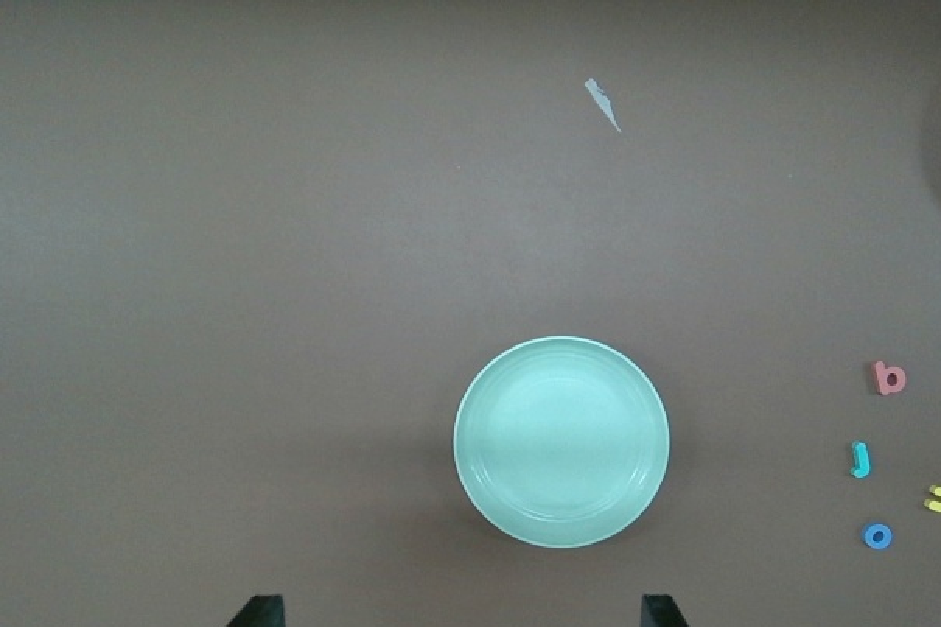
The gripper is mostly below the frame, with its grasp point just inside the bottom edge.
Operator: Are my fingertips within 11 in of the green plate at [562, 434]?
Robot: No
